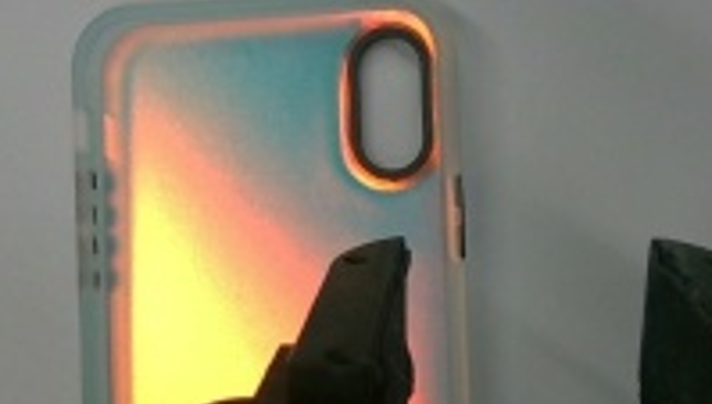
1. what depth is the spot at x=48, y=16 at
Answer in centimetres. Leave out the unit.
17
2. what depth is the spot at x=76, y=119 at
Answer in centimetres. Leave out the unit.
17
3. what depth is the spot at x=527, y=387 at
Answer in centimetres. Leave out the unit.
15
4. what depth is the spot at x=563, y=373 at
Answer in centimetres. Leave out the unit.
14
5. what depth is the spot at x=348, y=359 at
Answer in centimetres. Leave out the unit.
7
6. what depth is the spot at x=98, y=287 at
Answer in centimetres. Leave out the unit.
16
7. The spot at x=359, y=352 and the spot at x=98, y=287: distance in centimetres? Leave out the unit.
10
8. How far away does the spot at x=359, y=352 sit from the point where this was shot in centimetres? Leave out the unit.
7
